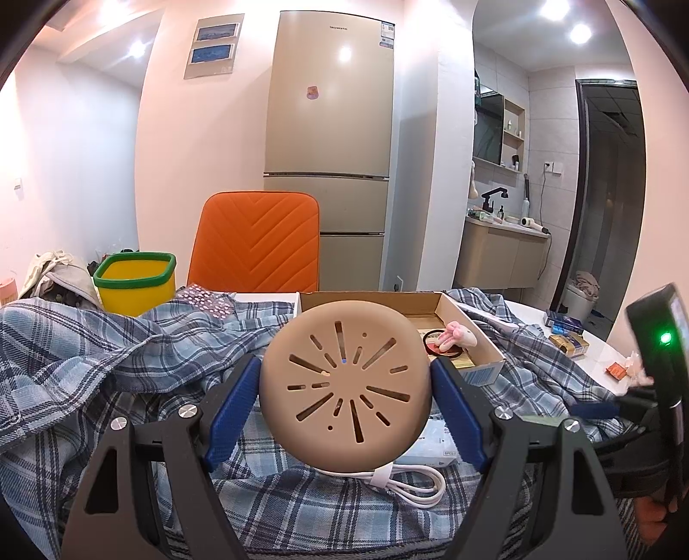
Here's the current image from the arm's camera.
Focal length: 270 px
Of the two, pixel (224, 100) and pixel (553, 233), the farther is pixel (553, 233).
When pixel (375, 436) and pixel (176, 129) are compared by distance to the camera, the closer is pixel (375, 436).
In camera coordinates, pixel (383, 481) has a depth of 16 centimeters.
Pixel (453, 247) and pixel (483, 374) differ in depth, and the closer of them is pixel (483, 374).
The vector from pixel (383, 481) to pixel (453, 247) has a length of 134 centimeters.
